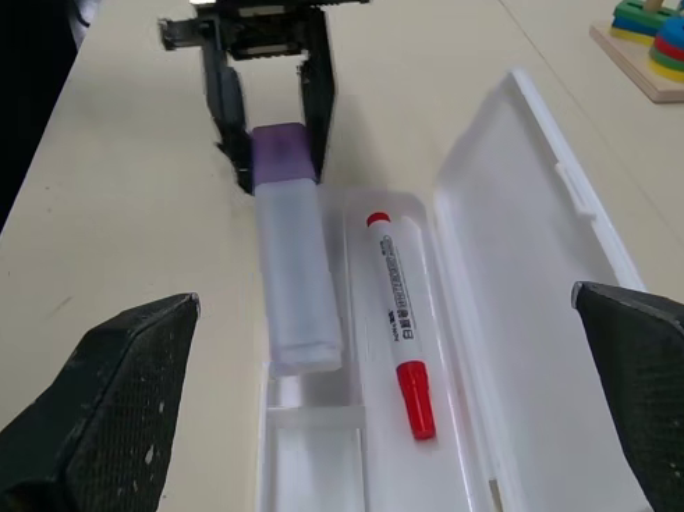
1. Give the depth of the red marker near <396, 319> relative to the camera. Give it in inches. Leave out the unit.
10.4
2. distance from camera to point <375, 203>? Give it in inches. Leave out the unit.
13.1
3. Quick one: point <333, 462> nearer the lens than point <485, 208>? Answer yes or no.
yes
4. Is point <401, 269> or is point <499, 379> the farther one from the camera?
point <401, 269>
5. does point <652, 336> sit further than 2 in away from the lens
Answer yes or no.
yes
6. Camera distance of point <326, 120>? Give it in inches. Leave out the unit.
9.4
